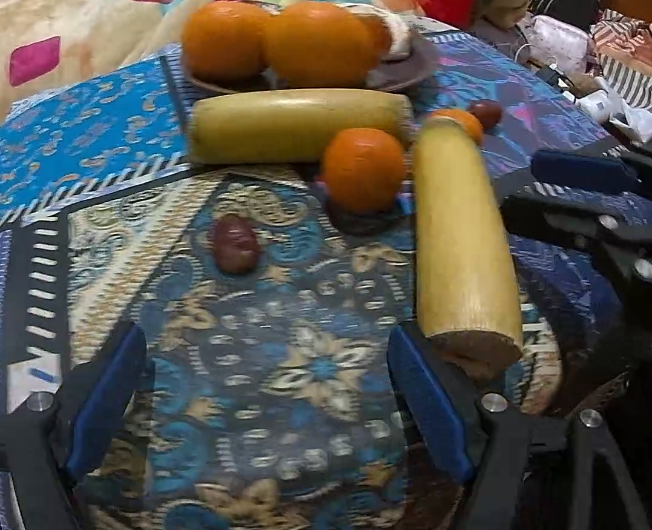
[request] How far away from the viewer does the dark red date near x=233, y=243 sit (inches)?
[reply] The depth is 5.6 in.
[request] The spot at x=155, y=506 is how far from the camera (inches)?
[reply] The spot at x=155, y=506 sits about 3.4 in away.
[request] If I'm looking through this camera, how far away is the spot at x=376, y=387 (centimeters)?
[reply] The depth is 11.8 cm.
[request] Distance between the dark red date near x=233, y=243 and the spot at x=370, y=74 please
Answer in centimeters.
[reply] 17.5 cm or so.
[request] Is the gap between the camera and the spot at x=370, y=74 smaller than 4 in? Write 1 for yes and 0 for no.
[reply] 0
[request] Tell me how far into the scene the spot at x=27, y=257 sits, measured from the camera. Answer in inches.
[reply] Maybe 5.5 in.
